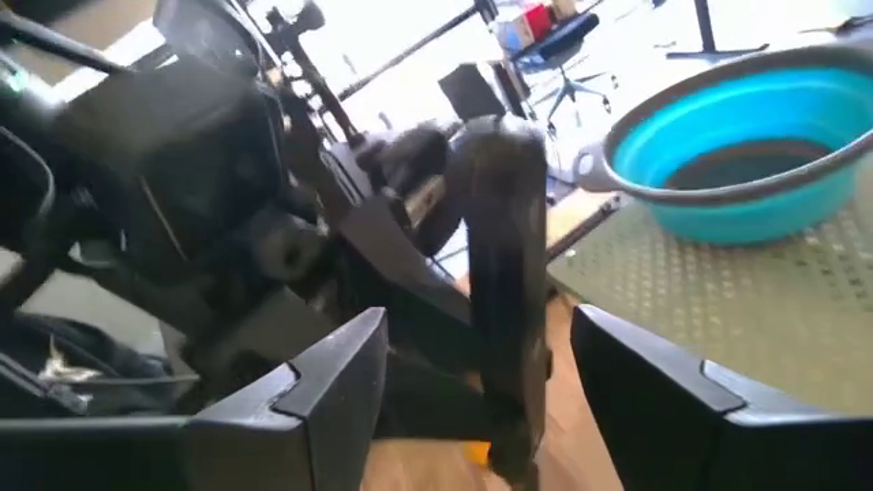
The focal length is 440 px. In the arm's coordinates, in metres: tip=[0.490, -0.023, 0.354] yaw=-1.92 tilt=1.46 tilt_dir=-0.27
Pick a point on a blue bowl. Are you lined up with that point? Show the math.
Blue bowl: at (738, 152)
Going straight down, the gripper lands at: (487, 319)
Offset right in the image ~ 0.197 m
Offset up in the image ~ 0.313 m
Image right, in the arm's axes = (cos(yaw), sin(yaw)) = (cos(-1.92), sin(-1.92)) = (-0.342, -0.940)
Image up, in the arm's axes = (-sin(yaw), cos(yaw)) = (0.940, -0.342)
Move = offset right * image right + offset up * image up = 0.197 * (-0.342, -0.940) + 0.313 * (0.940, -0.342) = (0.227, -0.292) m
Goal = tip + move = (0.490, -0.023) + (0.227, -0.292) = (0.717, -0.315) m
Distance to move = sqrt(0.227**2 + (-0.292)**2) = 0.370 m
Lined up (within 0.02 m)? 0.370 >= 0.02, so no
